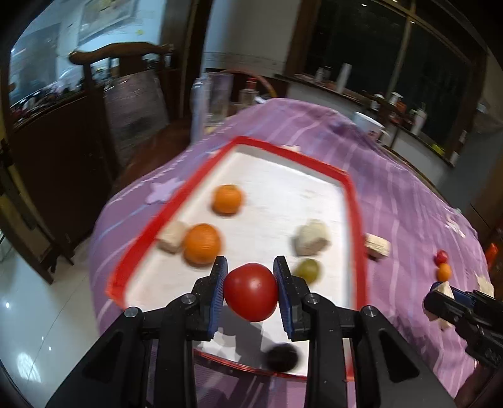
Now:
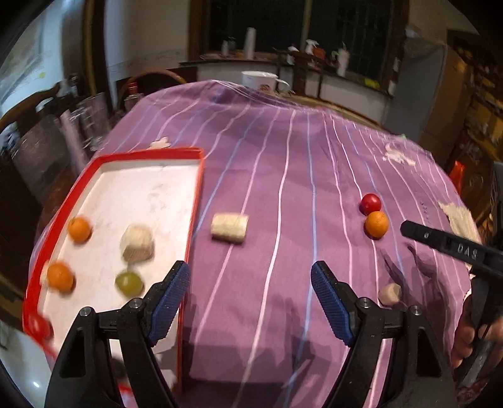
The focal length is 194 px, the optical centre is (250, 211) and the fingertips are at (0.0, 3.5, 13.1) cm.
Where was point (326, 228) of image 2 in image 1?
[418, 266]
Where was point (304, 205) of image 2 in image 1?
[406, 245]
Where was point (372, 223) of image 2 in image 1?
[443, 271]
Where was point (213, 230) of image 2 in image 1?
[369, 246]
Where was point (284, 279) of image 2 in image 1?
[401, 295]
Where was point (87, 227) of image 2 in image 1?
[240, 201]
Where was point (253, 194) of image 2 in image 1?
[380, 225]
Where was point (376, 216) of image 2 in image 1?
[445, 267]
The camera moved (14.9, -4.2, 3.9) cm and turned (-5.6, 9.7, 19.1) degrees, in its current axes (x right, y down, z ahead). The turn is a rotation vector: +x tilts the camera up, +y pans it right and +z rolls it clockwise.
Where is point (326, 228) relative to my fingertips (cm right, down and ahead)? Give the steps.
Match in image 1: (418, 266)
Lens distortion: too large to triangulate
Estimated depth ≈ 22.2 cm
Right of the camera ≈ 9.1 cm
Down from the camera ≈ 2.0 cm
Offset = (right, down, depth) − fingertips = (9.1, 2.0, 22.2) − (0.0, 3.5, 13.1) = (9.1, -1.5, 9.1) cm
Is that point where the fingertips would close? no
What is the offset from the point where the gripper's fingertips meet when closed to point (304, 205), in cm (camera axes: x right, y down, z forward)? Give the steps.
Match in image 1: (406, 245)
Lens distortion: too large to triangulate
Estimated depth ≈ 24.4 cm
Right of the camera = (x − centre x) × depth / focal length = (304 − 250) × 24.4 / 194 = 6.8 cm
Down from the camera = (y − centre y) × depth / focal length = (205 − 211) × 24.4 / 194 = -0.8 cm
Offset = (right, down, depth) − fingertips = (6.8, -0.8, 24.4) − (0.0, 3.5, 13.1) = (6.8, -4.3, 11.3) cm
Is that point where the fingertips would close? no
